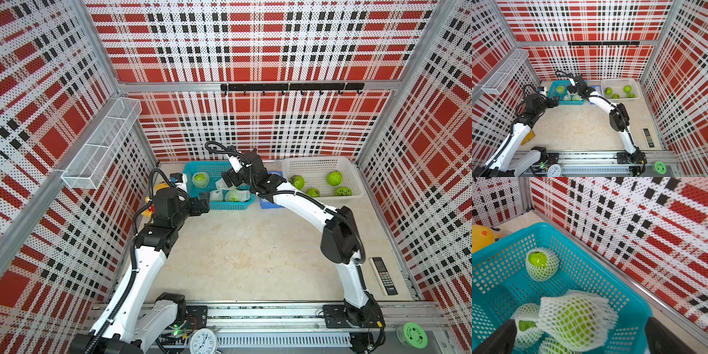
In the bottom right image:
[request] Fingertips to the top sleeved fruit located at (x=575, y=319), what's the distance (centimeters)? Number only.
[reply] 12
